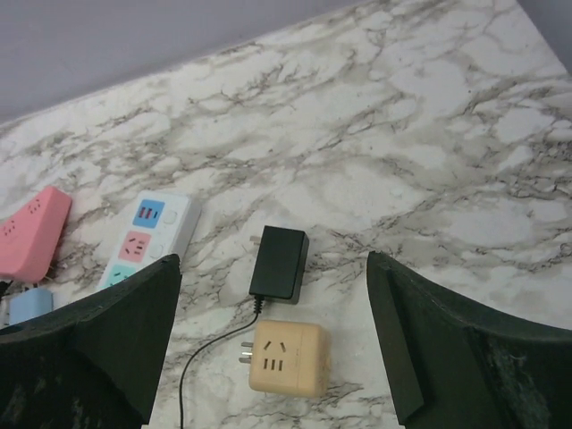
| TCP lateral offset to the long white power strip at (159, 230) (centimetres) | 14 left |
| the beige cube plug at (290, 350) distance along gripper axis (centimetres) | 2 |
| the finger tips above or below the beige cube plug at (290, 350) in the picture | above |
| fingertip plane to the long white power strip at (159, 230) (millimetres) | 167 |
